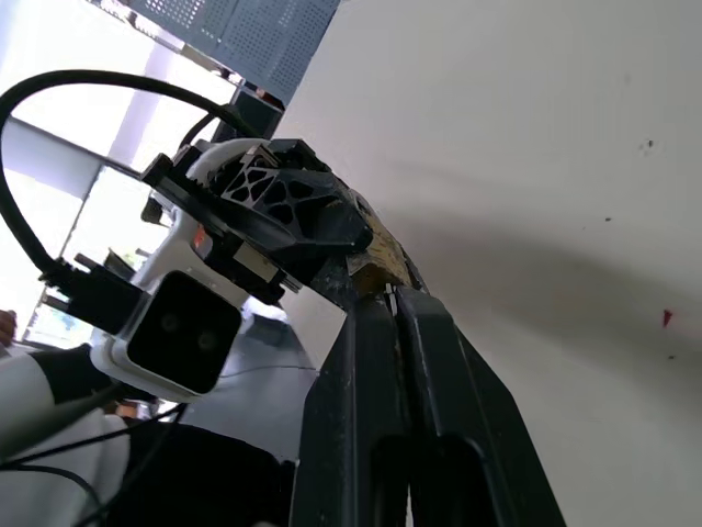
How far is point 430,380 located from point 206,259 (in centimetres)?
12.7

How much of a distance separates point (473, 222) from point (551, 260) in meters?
0.061

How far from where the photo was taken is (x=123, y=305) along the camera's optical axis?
0.166 metres

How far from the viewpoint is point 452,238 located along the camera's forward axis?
26.3 centimetres

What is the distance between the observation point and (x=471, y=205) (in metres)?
0.262

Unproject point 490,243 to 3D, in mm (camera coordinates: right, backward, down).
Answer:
(79, -236, -11)

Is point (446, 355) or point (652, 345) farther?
point (652, 345)

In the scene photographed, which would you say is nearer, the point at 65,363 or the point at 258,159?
the point at 258,159

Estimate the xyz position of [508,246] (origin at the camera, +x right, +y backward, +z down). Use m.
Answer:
(0.085, -0.225, -0.009)

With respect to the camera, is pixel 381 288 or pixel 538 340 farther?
pixel 538 340

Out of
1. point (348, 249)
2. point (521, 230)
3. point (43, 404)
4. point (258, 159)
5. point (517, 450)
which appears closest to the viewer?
point (517, 450)

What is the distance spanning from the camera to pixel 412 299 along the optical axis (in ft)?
0.275

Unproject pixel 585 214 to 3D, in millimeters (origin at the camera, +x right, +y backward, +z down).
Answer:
(109, -196, -22)

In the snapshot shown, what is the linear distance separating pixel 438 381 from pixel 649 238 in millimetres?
153

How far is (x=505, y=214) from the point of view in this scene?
23.6 cm

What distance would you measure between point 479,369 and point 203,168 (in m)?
0.134

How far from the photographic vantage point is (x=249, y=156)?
0.157 meters

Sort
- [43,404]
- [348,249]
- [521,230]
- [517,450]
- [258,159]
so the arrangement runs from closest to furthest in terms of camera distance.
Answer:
[517,450]
[348,249]
[258,159]
[521,230]
[43,404]

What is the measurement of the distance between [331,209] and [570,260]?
133 millimetres

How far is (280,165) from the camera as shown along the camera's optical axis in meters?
0.157

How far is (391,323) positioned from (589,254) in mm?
150

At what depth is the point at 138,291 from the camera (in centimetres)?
17.0

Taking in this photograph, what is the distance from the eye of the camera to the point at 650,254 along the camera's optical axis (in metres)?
0.168
